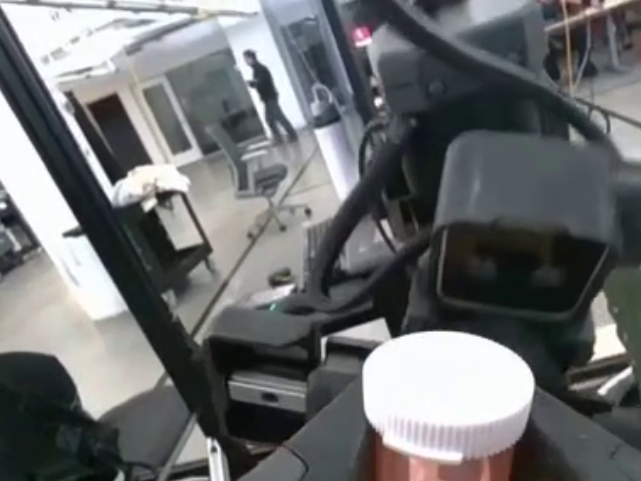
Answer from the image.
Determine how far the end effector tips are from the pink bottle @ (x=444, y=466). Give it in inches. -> 1.1
